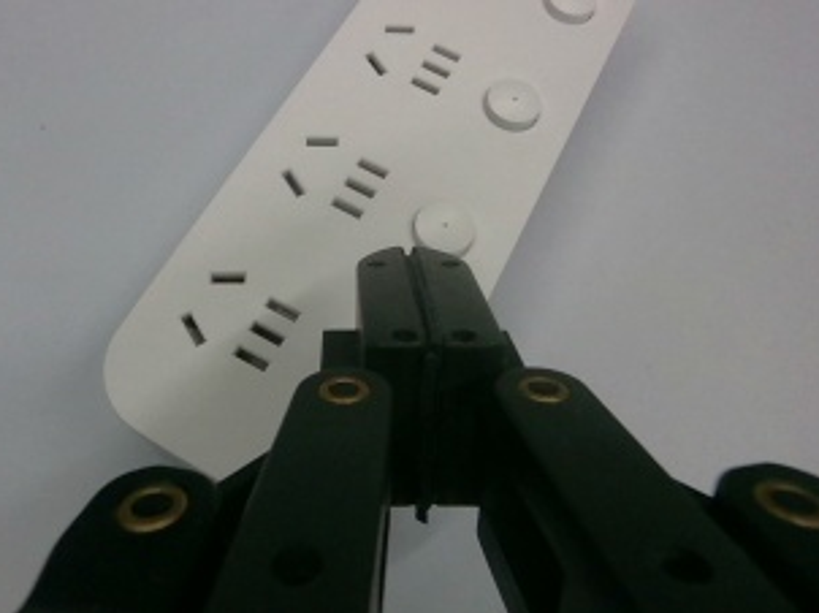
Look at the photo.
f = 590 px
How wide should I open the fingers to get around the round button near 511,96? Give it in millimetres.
Maybe 14mm.

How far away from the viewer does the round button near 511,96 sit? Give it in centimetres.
That's 15.1cm.

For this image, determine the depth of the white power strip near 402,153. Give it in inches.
I'd say 5.7in.

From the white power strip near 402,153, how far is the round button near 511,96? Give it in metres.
About 0.033m apart.

